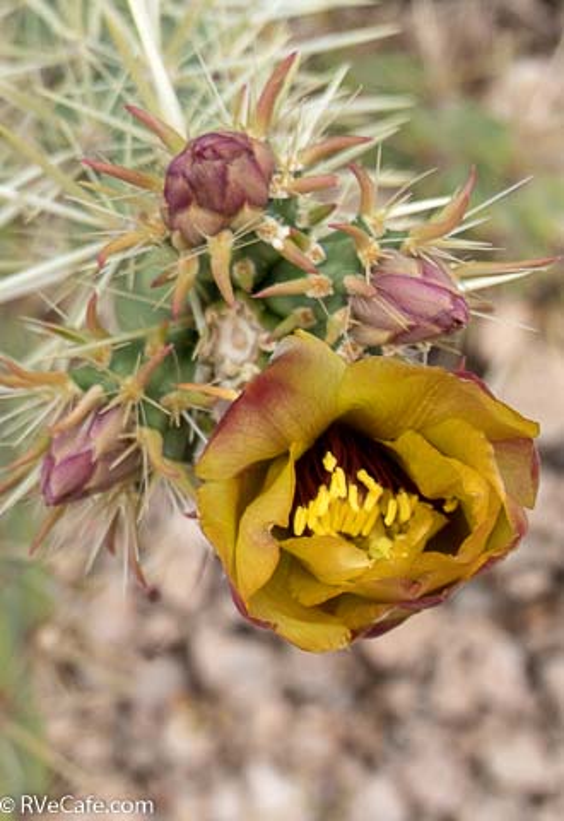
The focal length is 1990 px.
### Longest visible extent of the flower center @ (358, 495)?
1.9 centimeters.

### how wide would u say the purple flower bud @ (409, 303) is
1.1 centimeters.

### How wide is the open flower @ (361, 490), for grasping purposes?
4.0 centimeters.

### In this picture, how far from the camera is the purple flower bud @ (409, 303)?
24.7 centimeters.

